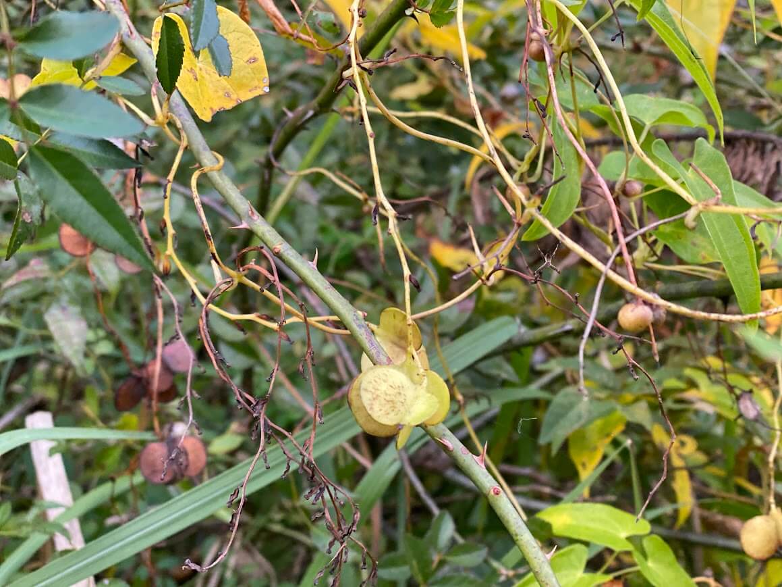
**Question:** What depth would a depth sensor at the camera report for the narrow lance-shaped leaf located at (78,112)? (Unit: mm) A rough figure will do.
**Answer:** Approximately 238 mm.

**Question:** Which object, the yellow autumn leaf located at (208,77) or the serrated green leaf located at (85,203), has more distance to the camera?
**Answer:** The yellow autumn leaf.

**Question:** The green leaf located at (721,223): less than 100 mm from camera?
**Answer:** No.

